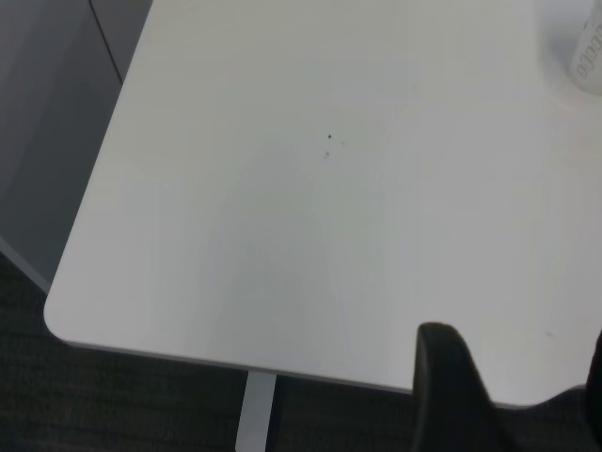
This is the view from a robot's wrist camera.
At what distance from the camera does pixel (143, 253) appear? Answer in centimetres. 51.7cm
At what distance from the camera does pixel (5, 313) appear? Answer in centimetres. 133.4cm
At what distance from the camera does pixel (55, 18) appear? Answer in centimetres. 90.5cm
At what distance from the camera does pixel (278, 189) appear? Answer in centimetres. 54.5cm
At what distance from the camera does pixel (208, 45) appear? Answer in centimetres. 62.6cm
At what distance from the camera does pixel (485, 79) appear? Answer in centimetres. 60.0cm
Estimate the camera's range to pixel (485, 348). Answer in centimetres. 47.3cm
